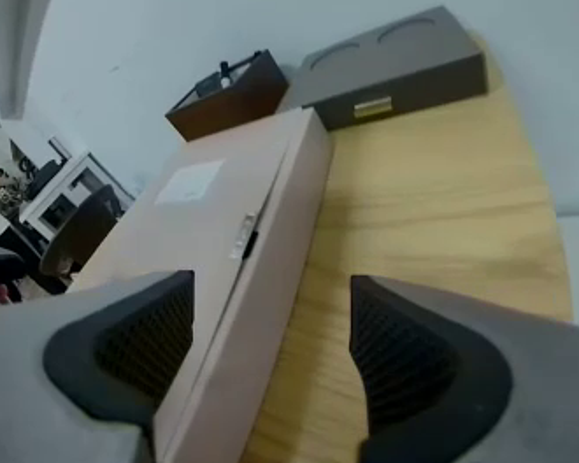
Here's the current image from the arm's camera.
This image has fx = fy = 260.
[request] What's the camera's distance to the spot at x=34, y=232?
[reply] 122.8 centimeters
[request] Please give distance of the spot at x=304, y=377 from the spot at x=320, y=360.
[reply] 1.5 centimeters
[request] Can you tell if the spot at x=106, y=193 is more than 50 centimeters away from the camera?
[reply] yes
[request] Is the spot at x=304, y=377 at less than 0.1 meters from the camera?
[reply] no
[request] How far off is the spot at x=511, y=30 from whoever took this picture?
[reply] 23.6 centimeters
